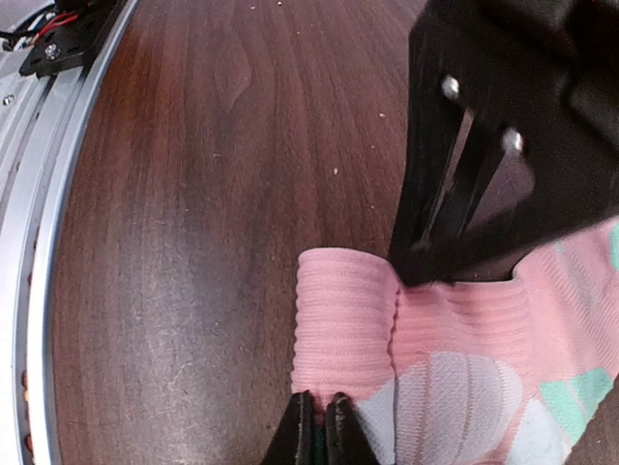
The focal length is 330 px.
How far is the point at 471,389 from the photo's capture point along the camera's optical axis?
10.6 centimetres

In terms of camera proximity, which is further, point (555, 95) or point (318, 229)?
point (318, 229)

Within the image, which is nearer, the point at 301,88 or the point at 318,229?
the point at 318,229

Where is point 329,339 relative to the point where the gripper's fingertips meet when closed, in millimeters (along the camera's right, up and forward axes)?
(3, 21, 7)

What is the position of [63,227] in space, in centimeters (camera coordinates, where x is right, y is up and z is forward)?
(-11.8, 0.2, 12.3)

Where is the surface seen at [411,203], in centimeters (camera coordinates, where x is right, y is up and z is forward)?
(2.9, 0.8, 9.5)

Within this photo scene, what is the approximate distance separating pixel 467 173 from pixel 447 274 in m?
0.039

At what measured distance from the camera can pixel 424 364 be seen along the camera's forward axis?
10.7 cm

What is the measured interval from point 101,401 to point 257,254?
0.290 feet

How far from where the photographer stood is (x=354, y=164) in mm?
152

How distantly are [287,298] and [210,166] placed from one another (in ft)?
0.231

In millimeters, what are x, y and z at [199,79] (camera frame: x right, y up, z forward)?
(-67, 87, 169)

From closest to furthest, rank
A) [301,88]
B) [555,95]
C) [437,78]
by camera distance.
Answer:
1. [555,95]
2. [437,78]
3. [301,88]

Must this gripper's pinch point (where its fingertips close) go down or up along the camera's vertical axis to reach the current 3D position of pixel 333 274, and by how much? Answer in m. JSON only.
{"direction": "up", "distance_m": 0.040}

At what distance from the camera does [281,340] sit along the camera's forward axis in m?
0.116

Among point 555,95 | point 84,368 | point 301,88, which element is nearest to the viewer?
point 555,95

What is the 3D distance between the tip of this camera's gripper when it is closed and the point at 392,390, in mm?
25

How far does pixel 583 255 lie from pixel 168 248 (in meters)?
0.213

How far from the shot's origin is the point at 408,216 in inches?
3.84

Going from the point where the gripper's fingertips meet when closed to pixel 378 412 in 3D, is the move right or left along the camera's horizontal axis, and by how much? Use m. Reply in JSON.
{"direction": "right", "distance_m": 0.018}

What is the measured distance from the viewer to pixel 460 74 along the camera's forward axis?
0.210ft

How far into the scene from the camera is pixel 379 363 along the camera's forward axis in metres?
0.100

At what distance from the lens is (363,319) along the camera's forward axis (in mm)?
105

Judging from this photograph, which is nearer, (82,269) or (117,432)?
(117,432)

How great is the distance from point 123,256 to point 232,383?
0.226ft

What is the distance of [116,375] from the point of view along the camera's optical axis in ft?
0.332

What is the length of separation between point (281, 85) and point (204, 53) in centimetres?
6.1
